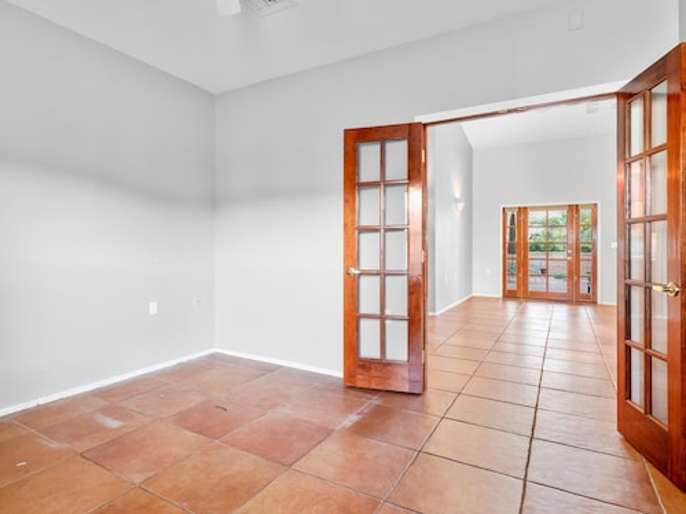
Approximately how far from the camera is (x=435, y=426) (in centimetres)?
277

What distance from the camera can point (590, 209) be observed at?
842 centimetres

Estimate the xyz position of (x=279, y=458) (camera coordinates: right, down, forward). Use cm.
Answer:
(-37, 114, 231)

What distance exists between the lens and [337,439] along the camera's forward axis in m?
2.55

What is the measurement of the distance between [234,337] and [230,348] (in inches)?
5.5

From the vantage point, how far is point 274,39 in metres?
3.19

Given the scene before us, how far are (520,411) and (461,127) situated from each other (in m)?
6.04

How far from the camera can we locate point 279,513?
1.84m

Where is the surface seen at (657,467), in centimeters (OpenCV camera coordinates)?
(165, 111, 230)

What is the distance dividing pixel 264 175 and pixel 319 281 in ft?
4.10

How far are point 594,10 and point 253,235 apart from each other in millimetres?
3267

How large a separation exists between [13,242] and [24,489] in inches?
65.1

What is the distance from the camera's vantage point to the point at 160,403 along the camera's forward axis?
302 cm

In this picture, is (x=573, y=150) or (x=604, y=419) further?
(x=573, y=150)

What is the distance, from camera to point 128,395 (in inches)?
124

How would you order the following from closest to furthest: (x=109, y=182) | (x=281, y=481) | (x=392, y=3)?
1. (x=281, y=481)
2. (x=392, y=3)
3. (x=109, y=182)

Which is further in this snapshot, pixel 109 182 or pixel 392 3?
pixel 109 182

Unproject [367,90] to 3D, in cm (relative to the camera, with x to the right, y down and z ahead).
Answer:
(21, -147, 351)

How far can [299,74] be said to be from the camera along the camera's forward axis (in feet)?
12.6

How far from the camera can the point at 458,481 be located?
2.15 metres

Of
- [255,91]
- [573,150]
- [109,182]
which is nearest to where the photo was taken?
[109,182]

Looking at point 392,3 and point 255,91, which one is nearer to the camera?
point 392,3

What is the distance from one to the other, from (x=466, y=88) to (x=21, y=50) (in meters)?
3.29
